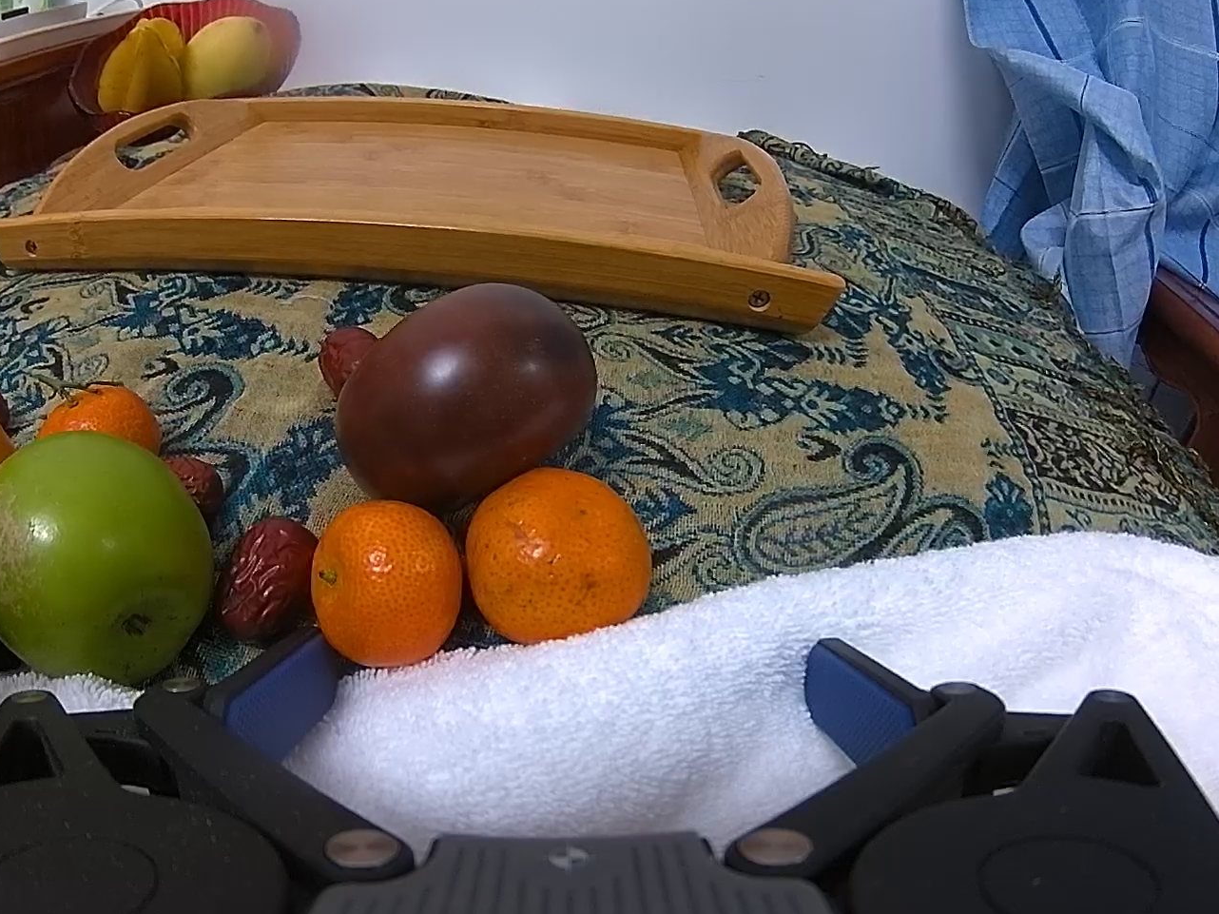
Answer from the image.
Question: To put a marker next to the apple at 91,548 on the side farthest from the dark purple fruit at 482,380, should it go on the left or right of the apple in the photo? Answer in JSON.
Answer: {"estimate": "left"}

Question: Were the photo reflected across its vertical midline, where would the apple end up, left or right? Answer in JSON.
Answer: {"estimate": "right"}

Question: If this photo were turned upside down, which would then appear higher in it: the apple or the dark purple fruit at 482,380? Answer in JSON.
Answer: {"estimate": "the apple"}

